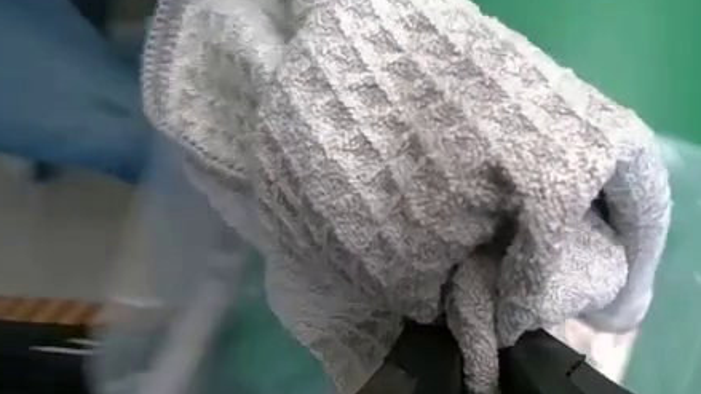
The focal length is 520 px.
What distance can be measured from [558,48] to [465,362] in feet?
1.119

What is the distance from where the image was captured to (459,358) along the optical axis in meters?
0.074

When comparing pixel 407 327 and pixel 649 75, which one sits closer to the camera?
pixel 407 327

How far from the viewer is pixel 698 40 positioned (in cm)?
34.7

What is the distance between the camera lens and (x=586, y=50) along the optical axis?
1.177 ft

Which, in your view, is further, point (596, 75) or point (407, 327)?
point (596, 75)

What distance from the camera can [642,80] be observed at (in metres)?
0.349

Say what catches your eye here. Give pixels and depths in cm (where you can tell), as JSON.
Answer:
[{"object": "clear bin", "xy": [700, 273]}, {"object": "waffle towel", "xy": [478, 299], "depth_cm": 8.2}]

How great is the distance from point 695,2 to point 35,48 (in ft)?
2.184

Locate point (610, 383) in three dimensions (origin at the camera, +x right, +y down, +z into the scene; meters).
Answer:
(0.034, 0.024, 0.062)

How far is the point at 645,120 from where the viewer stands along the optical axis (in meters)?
0.345

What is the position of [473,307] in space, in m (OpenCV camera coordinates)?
(0.020, 0.018, 0.082)

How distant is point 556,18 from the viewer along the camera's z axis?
36.5 centimetres

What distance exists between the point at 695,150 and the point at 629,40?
3.61 inches

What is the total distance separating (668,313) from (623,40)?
0.643 ft

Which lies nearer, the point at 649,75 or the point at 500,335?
the point at 500,335

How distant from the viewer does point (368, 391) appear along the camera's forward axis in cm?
6.4

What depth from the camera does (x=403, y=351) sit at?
0.076 meters
